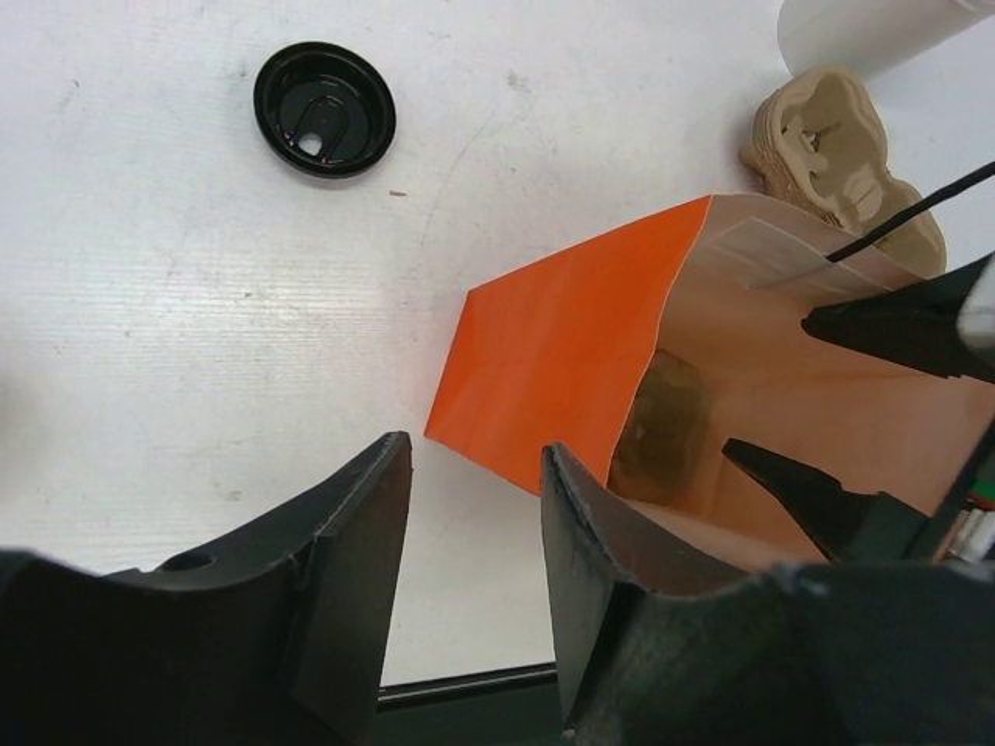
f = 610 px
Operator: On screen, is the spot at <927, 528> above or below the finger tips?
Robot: Below
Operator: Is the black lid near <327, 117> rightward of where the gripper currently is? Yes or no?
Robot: No
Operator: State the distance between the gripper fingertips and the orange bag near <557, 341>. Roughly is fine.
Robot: Approximately 12 cm
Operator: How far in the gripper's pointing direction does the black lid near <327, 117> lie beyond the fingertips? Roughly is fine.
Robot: Approximately 31 cm
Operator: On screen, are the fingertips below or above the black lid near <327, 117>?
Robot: Below
